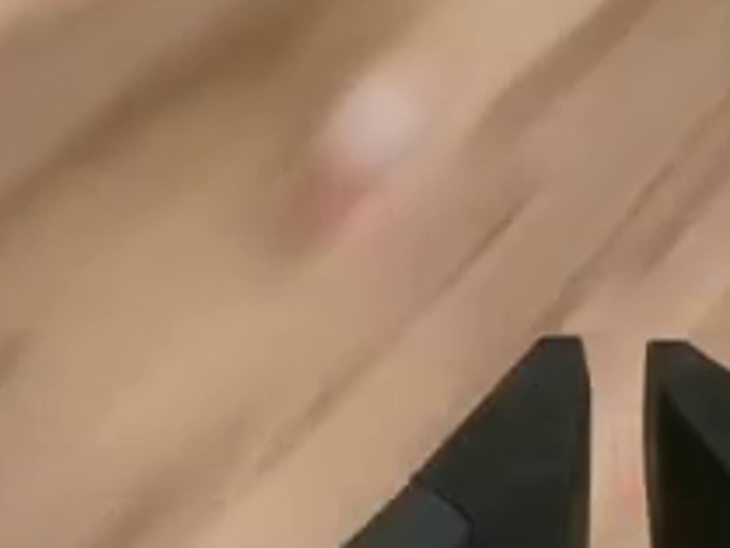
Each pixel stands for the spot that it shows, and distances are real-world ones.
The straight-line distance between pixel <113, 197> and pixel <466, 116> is 14.8 cm.
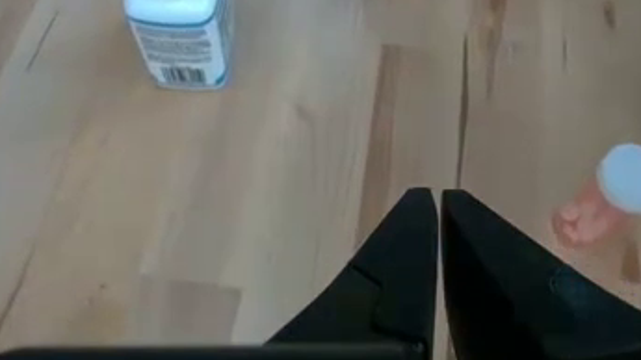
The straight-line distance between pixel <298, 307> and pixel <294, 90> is 10.5 cm.
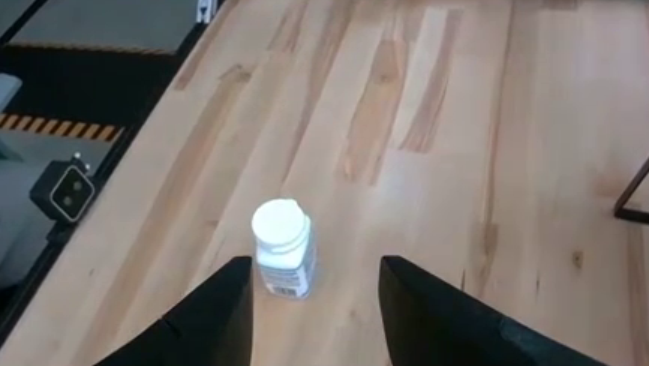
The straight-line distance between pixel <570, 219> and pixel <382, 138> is 18.3 cm.
